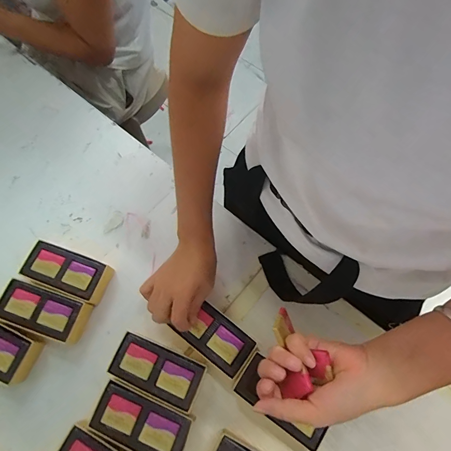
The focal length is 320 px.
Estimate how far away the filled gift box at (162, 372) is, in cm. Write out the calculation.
Endpoints: (116, 350), (197, 390)
Physical span ~ 11.5 cm
Span in the image = sqrt((197 - 116)**2 + (390 - 350)**2) = 90 px
Depth = focal length * physical span / span in the image = 320 * 11.5 / 90 = 40.9 cm
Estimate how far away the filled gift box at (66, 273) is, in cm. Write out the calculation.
Endpoints: (27, 257), (106, 288)
Physical span ~ 12.2 cm
Span in the image = sqrt((106 - 27)**2 + (288 - 257)**2) = 85 px
Depth = focal length * physical span / span in the image = 320 * 12.2 / 85 = 45.9 cm
